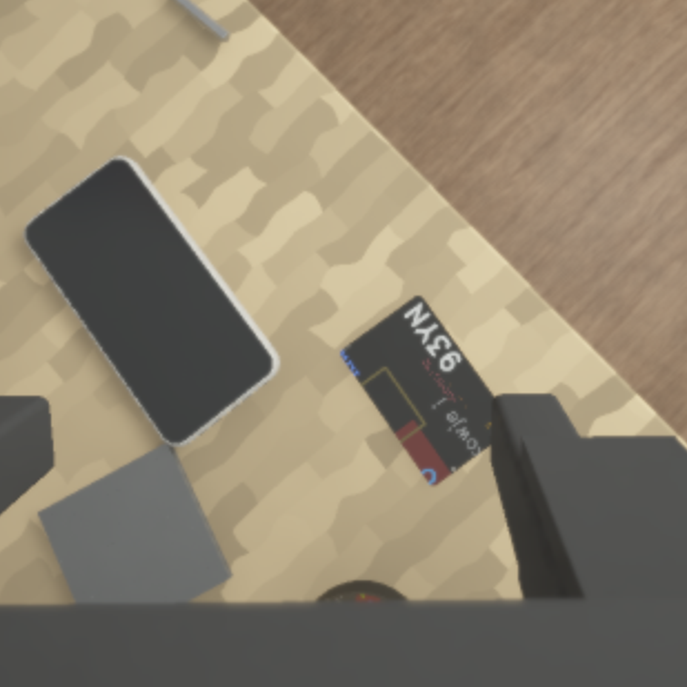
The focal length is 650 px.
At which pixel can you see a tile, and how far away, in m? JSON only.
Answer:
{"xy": [136, 536], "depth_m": 0.367}

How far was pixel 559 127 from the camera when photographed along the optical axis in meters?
1.00

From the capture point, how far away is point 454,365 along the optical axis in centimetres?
34.2

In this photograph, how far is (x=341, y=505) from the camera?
0.35 m

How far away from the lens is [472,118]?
1.02 m

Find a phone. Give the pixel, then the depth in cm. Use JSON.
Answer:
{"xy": [152, 301], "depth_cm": 36.1}

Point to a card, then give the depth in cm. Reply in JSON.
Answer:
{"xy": [423, 390], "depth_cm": 34.5}

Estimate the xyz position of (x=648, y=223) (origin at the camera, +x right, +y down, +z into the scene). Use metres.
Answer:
(0.493, -0.193, 0.975)

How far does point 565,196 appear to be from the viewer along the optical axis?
997 millimetres

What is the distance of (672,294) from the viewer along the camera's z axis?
38.26 inches

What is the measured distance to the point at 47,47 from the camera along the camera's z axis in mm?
379

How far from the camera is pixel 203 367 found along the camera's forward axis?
14.05 inches
